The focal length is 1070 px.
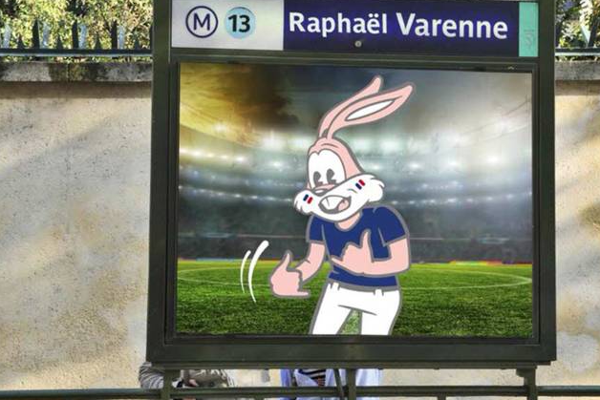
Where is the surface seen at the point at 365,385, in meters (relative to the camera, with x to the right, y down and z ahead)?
(0.28, 0.80, 4.63)

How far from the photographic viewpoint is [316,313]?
4025mm

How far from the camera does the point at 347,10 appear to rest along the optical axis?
13.4ft

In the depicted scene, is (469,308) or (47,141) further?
(47,141)

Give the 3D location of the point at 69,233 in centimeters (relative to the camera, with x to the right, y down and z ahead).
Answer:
(-148, 21, 691)

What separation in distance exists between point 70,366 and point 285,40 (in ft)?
11.6

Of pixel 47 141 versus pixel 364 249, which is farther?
pixel 47 141

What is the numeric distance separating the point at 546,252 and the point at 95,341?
3.63m

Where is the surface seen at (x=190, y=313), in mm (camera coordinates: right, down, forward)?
(-407, 423, 4000)

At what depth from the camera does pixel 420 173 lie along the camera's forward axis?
4.01 metres

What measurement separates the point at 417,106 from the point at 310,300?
33.0 inches

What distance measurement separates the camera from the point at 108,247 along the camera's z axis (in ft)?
22.7

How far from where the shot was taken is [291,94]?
4.02 m

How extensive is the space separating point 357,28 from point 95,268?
11.2 ft

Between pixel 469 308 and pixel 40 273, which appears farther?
pixel 40 273

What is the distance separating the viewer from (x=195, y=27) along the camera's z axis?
404 cm

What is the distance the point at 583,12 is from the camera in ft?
65.8

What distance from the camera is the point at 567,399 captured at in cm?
680

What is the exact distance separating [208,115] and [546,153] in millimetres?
1299

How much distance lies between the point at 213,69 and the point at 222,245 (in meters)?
0.66

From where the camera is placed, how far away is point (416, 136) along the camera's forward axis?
4017 millimetres
